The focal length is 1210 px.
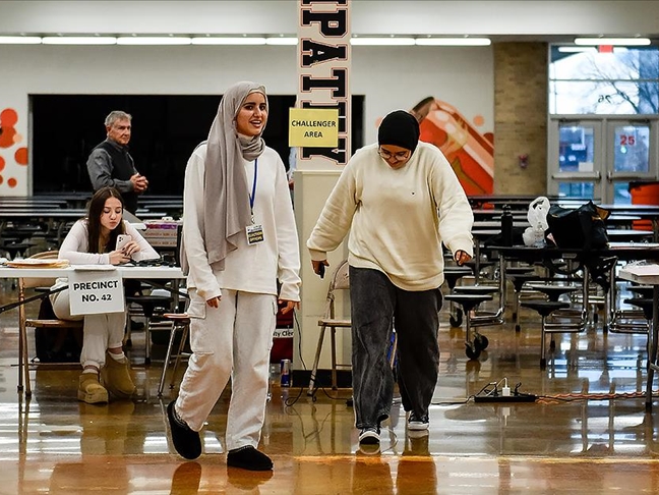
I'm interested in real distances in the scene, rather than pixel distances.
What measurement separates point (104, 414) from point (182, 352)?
152 cm

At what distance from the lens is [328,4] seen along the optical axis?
6715 mm

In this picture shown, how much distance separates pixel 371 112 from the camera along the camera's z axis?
2190cm

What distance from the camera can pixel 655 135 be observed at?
2173 cm

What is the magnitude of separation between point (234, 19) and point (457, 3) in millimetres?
3706

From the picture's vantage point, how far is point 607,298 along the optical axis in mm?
9652

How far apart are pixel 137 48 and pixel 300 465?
18162 millimetres

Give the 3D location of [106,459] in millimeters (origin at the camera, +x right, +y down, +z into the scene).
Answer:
(-895, 851, 4826)

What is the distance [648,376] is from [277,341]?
2.17m

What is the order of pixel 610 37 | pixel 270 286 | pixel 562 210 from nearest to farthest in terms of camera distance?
pixel 270 286 → pixel 562 210 → pixel 610 37

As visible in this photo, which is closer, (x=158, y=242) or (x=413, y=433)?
(x=413, y=433)

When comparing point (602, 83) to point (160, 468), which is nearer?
point (160, 468)

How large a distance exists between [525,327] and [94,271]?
4.53 metres

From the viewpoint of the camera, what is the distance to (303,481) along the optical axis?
14.7 feet

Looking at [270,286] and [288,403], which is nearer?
[270,286]

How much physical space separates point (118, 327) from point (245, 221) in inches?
83.1

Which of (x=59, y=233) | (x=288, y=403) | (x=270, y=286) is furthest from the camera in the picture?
(x=59, y=233)

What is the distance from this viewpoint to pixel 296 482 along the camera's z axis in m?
4.47

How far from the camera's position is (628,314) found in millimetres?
8439

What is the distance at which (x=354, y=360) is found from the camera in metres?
5.24

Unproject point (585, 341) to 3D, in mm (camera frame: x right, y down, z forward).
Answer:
(1871, 688, 8843)

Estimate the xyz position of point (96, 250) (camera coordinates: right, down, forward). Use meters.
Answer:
(-1.27, 0.01, 6.52)

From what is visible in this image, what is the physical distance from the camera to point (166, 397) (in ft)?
21.0
